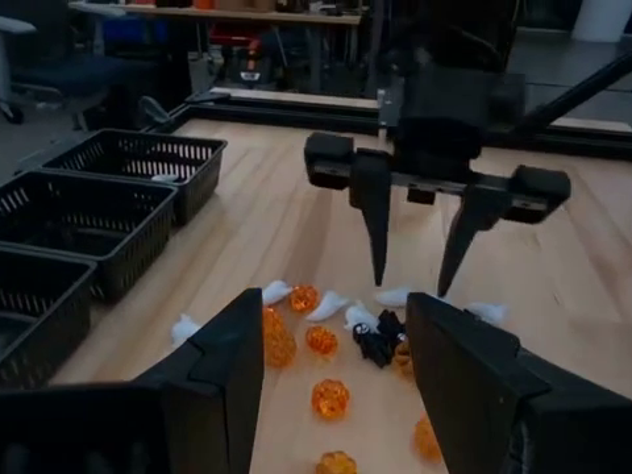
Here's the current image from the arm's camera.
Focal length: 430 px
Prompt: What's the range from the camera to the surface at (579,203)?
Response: 47.2 cm

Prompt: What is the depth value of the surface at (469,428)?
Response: 7.6 cm

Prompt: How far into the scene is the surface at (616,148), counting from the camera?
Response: 57.0 cm

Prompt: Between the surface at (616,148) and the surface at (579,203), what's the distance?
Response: 17.0 cm

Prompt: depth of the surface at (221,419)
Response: 6.5 cm

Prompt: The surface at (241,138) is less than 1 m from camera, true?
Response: yes

